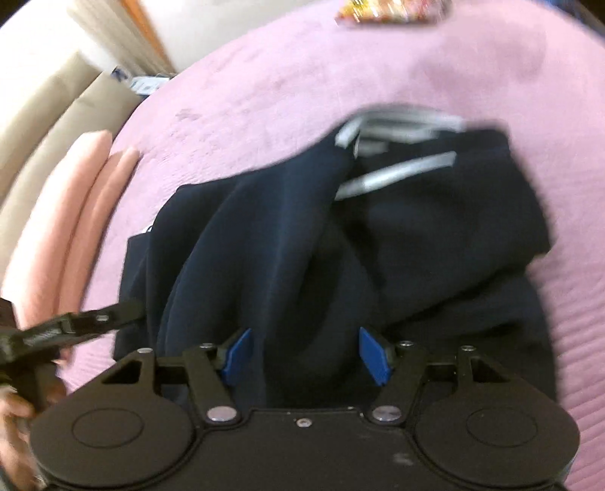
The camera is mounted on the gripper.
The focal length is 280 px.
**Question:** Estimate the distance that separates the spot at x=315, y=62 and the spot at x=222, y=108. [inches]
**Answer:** ~8.7 inches.

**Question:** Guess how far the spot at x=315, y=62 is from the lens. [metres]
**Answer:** ~0.452 metres.

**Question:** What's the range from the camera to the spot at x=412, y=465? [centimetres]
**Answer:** ~3.9 centimetres.

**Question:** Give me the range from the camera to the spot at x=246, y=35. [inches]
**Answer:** ~34.0 inches.

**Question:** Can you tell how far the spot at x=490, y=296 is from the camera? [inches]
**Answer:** ~6.0 inches.

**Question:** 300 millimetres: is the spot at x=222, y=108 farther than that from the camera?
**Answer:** Yes.

